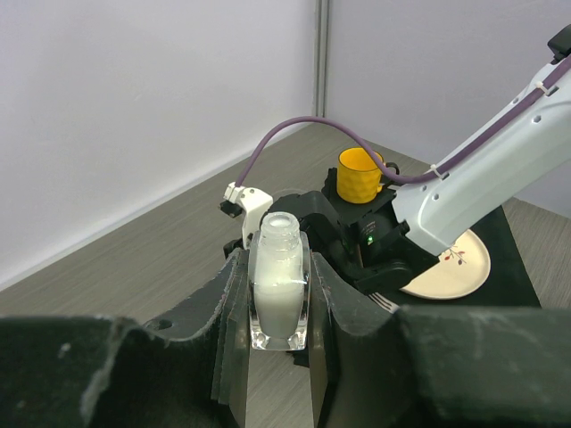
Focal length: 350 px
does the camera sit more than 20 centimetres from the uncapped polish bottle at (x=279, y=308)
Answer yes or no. No
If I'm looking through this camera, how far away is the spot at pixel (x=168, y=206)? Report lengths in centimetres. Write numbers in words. Seventy-four centimetres
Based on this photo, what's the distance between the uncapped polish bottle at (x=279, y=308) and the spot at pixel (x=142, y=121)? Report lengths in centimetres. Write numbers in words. Sixty-six centimetres
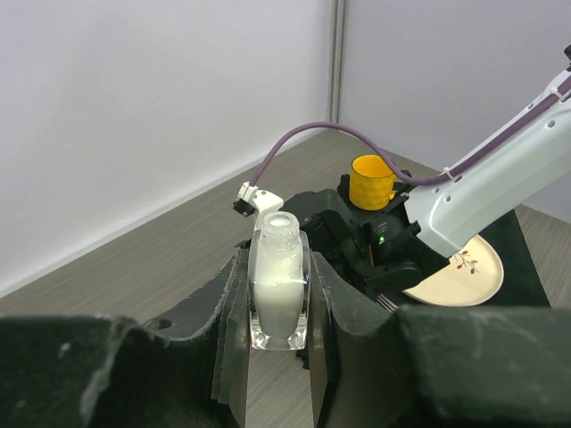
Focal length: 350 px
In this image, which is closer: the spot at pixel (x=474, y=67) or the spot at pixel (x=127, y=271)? The spot at pixel (x=127, y=271)
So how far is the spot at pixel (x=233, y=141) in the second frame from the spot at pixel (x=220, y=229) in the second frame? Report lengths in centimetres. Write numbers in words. Twenty-five centimetres
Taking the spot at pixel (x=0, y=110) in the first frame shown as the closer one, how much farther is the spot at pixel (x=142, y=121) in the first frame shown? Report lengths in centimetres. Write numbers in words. Seventeen centimetres
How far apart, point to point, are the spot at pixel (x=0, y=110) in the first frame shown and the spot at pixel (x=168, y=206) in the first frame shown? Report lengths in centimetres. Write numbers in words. Thirty-two centimetres
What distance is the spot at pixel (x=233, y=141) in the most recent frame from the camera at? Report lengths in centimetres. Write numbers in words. Eighty-four centimetres
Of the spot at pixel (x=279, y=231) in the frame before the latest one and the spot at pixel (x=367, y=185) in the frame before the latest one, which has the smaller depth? The spot at pixel (x=279, y=231) in the frame before the latest one
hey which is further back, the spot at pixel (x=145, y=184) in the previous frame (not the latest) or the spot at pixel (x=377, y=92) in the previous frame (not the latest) The spot at pixel (x=377, y=92) in the previous frame (not the latest)
